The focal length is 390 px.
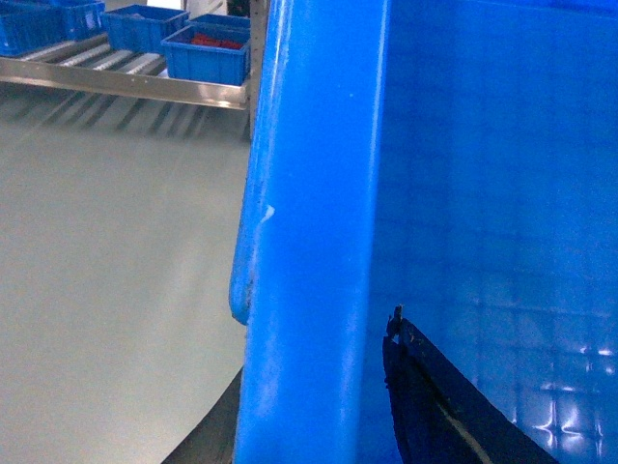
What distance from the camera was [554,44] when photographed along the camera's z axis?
0.783 feet

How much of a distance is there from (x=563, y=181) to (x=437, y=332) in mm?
118

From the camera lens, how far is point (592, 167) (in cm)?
23.1

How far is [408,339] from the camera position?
0.285 ft

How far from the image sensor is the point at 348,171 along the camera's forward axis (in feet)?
0.211

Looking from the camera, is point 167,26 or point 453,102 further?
point 167,26

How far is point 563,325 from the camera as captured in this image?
215 millimetres

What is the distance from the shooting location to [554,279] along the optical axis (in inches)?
8.57

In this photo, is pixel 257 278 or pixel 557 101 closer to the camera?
pixel 257 278

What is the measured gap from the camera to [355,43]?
6.8cm

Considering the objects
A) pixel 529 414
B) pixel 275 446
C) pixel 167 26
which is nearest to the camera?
pixel 275 446

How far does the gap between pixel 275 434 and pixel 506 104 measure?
241 millimetres

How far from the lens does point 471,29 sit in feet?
0.777

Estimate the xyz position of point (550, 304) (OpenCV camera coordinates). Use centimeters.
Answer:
(13.0, 3.6, 21.6)

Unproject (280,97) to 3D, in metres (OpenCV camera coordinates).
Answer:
(-0.006, -0.024, 0.066)

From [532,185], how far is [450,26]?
109mm

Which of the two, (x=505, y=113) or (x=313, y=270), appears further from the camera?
(x=505, y=113)

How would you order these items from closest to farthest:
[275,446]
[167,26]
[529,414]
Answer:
[275,446], [529,414], [167,26]

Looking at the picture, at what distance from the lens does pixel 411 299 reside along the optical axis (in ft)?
0.691

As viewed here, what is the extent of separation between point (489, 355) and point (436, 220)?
0.255 ft

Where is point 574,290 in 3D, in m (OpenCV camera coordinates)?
(0.144, 0.028, 0.218)

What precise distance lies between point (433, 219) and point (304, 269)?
0.174 m

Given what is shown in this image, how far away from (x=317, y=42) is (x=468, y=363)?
18.8 centimetres
